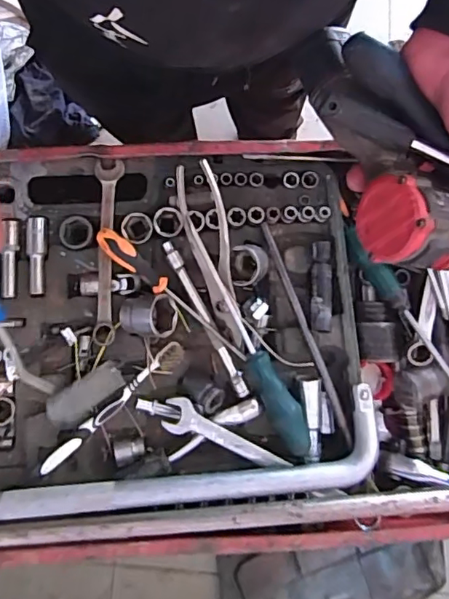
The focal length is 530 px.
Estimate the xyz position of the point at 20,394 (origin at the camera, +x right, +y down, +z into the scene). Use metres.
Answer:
(-0.202, 0.082, 0.535)

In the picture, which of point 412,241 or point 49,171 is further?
point 49,171

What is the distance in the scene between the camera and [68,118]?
3.892ft

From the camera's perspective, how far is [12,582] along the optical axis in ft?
4.109

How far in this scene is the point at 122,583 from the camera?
1306 mm

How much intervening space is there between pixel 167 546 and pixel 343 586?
94.3 cm

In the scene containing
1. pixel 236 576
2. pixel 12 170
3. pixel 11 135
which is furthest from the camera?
pixel 236 576

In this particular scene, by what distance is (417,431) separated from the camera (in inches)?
24.12

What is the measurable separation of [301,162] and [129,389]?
291mm

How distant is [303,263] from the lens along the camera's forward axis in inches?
22.39

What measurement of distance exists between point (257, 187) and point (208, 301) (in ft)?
0.427

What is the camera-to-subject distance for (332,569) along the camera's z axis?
4.392 feet

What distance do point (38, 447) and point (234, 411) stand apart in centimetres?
19.1

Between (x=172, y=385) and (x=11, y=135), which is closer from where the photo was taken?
(x=172, y=385)

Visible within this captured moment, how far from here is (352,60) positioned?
358 millimetres

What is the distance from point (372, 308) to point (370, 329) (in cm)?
2.3

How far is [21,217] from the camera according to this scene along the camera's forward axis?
1.709ft

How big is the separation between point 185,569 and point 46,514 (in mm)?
906

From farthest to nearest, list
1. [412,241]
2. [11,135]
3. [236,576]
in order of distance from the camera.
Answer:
1. [236,576]
2. [11,135]
3. [412,241]

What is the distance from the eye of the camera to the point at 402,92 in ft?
1.167

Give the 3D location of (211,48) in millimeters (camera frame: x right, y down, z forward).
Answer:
(-9, -183, 346)

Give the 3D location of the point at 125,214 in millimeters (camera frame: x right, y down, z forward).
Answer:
(-103, -95, 530)
